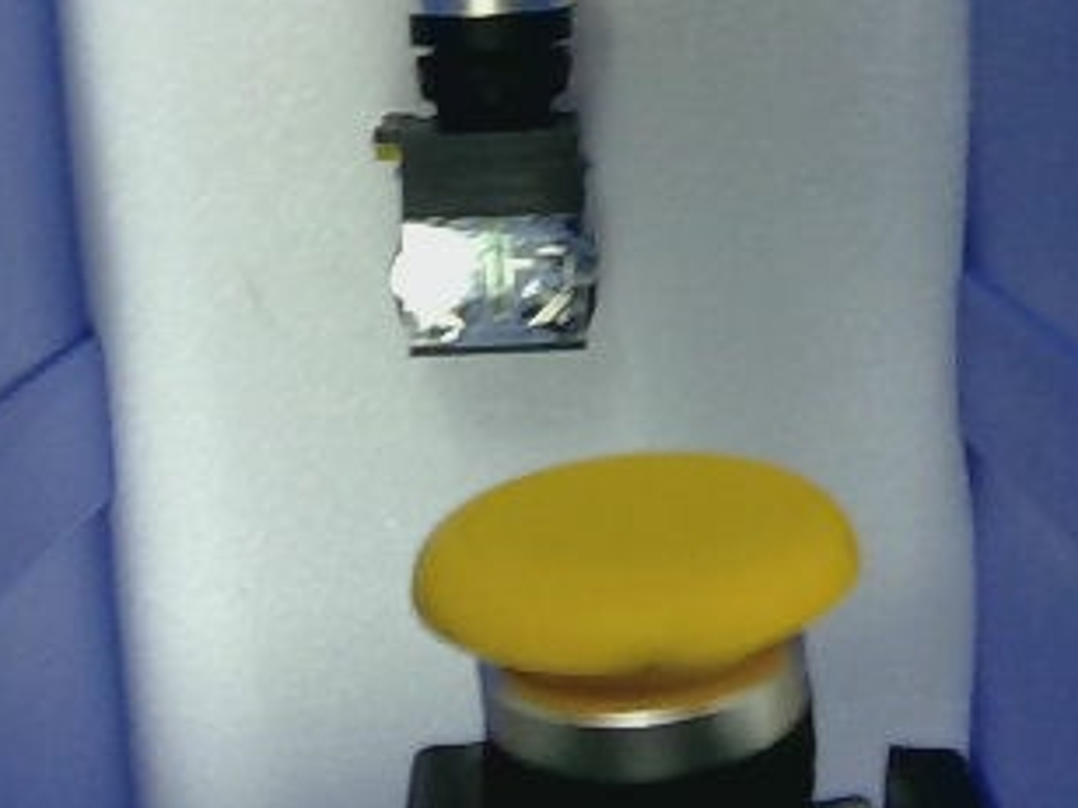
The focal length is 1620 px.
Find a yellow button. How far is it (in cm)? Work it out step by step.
Position in the image: (642, 568)
Opposite edges: (418, 568), (855, 568)
Apparent span = 855 - 418 = 437 px
Real span ≈ 4.0 cm
Distance from the camera = focal length × real span / apparent span = 1620 × 4.0 / 437 = 14.8 cm
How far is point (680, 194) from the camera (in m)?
0.32
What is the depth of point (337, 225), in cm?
31.5
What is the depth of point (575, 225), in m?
0.29
